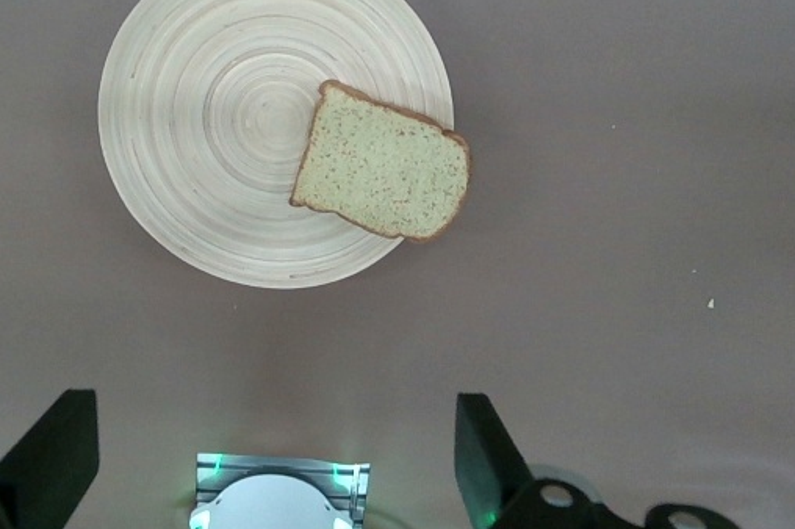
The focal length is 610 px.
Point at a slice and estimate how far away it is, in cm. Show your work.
Location: (382, 163)
Opposite edges: (307, 140), (463, 196)
Size in the image = √((463 - 307)² + (196 - 140)²) = 166 px
Actual size ≈ 14.0 cm
Distance from the camera = focal length · actual size / size in the image = 610 · 14.0 / 166 = 51.4 cm
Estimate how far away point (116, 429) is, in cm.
66.7
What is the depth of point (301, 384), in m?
0.65
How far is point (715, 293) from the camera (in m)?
0.61
